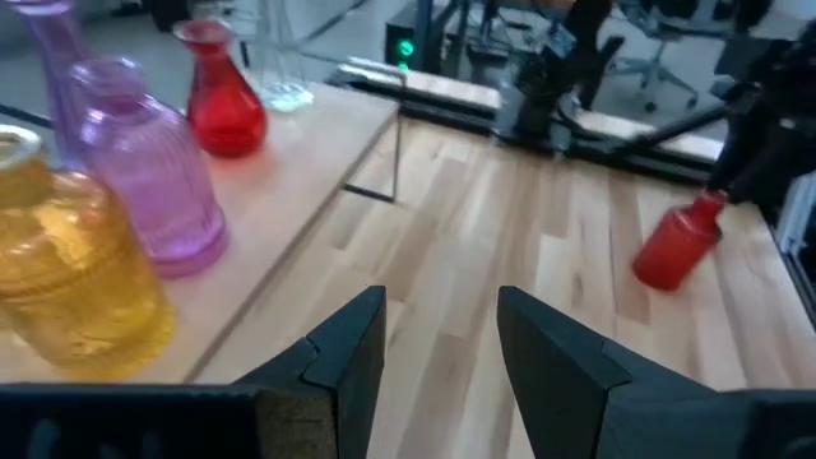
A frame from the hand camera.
A ruler laid along the red vase at (686, 235) would read about 13.3 cm.
